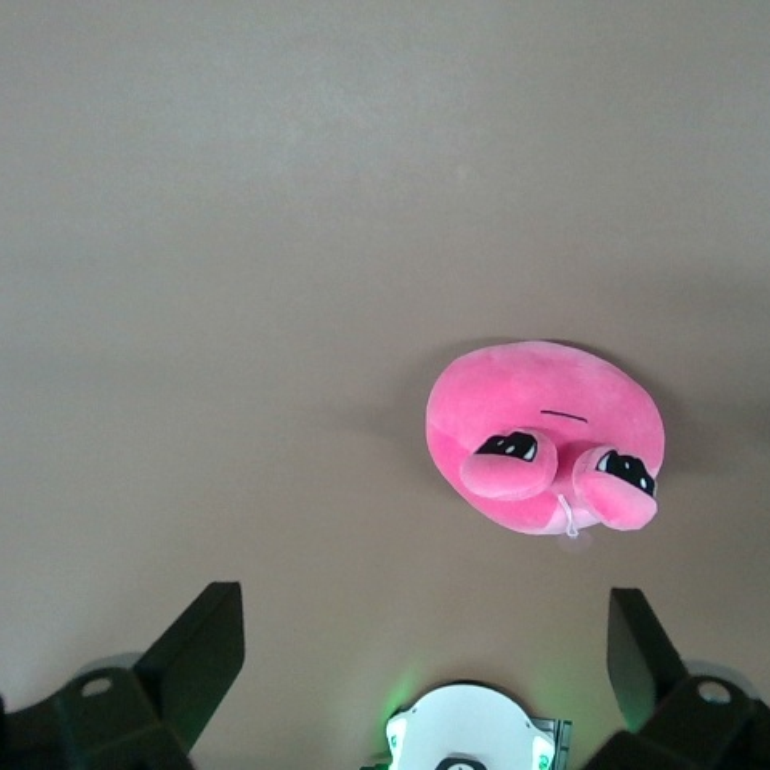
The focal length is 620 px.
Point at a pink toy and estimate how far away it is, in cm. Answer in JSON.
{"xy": [541, 432], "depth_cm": 42.5}
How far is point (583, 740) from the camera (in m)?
0.658
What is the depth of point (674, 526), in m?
0.568
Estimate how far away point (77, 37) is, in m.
0.502
